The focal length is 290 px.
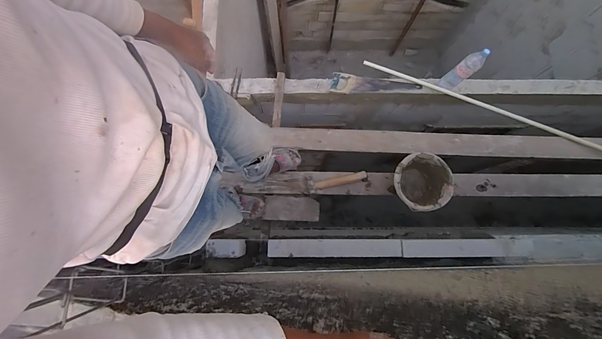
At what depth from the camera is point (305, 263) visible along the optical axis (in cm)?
147.0

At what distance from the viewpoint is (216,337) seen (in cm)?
33.8

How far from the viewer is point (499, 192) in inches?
57.64

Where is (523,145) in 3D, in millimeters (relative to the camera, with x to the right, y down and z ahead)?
(1172, -126, 1509)

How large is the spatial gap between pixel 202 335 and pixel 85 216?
0.599 ft

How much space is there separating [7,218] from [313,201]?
4.187 ft

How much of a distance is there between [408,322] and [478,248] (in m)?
0.904

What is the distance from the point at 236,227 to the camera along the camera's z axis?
1.374 m

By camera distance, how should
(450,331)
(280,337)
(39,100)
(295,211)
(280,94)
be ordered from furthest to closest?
(280,94) > (295,211) > (450,331) > (280,337) > (39,100)

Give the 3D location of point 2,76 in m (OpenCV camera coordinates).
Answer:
(-0.196, -0.061, 0.187)

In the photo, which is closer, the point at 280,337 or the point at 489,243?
the point at 280,337

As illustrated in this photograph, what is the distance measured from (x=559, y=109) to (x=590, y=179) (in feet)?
2.609

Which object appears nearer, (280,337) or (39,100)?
(39,100)

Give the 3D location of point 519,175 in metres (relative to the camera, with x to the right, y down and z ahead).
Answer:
(1.135, 0.029, 1.484)

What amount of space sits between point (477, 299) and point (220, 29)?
6.224ft

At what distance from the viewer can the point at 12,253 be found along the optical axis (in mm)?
194

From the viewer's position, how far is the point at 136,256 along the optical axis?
0.437m

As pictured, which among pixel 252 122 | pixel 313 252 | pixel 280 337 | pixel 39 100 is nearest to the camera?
pixel 39 100

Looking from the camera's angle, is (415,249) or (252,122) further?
(415,249)

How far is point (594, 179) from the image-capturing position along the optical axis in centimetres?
148.6

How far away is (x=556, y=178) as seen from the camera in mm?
1500

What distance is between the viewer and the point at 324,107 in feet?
6.301

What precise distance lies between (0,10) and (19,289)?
188 millimetres
